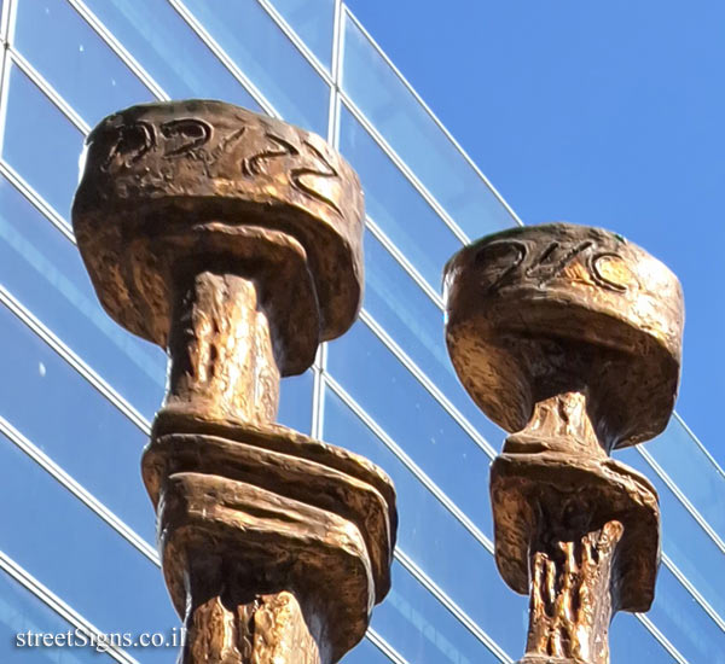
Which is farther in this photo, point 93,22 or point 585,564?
point 93,22

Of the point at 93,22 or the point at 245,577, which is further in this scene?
the point at 93,22

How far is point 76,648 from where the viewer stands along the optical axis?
13.5 meters

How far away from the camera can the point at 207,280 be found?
14.4 feet

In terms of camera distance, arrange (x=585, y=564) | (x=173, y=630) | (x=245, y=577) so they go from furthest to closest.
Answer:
(x=173, y=630), (x=585, y=564), (x=245, y=577)

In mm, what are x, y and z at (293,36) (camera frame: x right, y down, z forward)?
(-470, -2000, 18156)

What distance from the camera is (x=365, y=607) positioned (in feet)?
13.6

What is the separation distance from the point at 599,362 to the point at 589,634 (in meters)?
0.59

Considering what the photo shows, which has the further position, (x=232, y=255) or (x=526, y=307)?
(x=526, y=307)

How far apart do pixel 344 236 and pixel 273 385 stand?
29 cm

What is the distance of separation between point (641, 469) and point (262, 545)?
59.1ft

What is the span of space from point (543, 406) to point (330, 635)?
115 centimetres

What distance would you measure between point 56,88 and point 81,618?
3.24 meters

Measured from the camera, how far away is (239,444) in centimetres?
400

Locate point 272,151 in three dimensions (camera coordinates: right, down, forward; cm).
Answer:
(-15, -30, 442)

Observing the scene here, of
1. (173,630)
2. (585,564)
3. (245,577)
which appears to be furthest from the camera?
(173,630)

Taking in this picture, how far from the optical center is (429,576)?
17719 millimetres

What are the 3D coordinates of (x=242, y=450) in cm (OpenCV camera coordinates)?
(-18, 18, 400)

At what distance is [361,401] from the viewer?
17438mm

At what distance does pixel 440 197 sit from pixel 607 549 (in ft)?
48.9

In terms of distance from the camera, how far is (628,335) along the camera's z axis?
5148 millimetres

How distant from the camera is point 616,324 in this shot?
16.8 ft

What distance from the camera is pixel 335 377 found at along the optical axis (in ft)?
56.0
